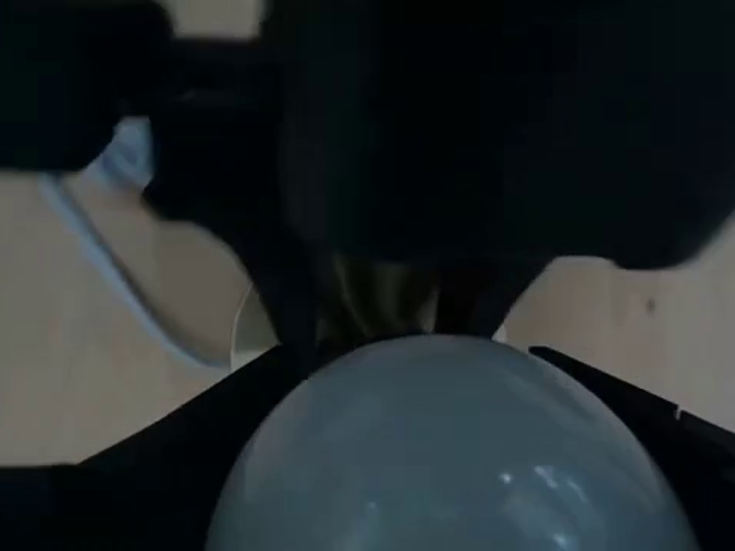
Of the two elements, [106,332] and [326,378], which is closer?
[326,378]

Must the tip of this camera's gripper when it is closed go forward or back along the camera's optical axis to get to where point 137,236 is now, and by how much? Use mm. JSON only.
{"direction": "forward", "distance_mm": 62}

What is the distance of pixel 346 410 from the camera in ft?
0.206

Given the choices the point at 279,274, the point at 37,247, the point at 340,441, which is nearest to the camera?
the point at 340,441

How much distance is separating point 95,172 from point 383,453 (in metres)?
0.154

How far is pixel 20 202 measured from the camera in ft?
0.545

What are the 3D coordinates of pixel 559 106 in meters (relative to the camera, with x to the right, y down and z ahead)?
(0.016, -0.014, 0.041)

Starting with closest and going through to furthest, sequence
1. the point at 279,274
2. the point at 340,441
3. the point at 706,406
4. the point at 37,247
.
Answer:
the point at 340,441 < the point at 279,274 < the point at 37,247 < the point at 706,406

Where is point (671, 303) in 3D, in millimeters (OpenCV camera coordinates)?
(115, 11, 190)

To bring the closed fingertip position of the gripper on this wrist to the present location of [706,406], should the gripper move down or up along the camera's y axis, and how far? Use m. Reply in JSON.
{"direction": "down", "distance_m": 0.032}

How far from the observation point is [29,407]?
17.4cm

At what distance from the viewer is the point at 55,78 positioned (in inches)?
2.72

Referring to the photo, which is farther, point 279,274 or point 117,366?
point 117,366

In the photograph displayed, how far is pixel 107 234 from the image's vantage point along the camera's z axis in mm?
170

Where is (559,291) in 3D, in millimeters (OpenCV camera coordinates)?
(71, 6, 186)

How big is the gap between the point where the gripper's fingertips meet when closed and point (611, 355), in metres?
0.117

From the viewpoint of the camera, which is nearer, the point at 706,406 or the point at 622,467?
the point at 622,467

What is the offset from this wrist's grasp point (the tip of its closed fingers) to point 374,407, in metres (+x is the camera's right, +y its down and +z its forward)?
(-0.008, -0.003, -0.047)

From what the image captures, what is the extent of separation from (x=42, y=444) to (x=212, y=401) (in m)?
0.142

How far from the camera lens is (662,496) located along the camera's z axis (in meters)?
0.063

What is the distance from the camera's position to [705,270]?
18.9 centimetres

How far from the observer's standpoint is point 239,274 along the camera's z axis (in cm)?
17.6

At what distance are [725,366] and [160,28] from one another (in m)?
0.221

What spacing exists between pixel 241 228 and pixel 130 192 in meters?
0.100

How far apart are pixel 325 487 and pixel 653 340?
17.5 cm

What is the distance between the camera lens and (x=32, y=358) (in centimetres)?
17.2

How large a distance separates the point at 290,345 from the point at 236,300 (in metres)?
0.077
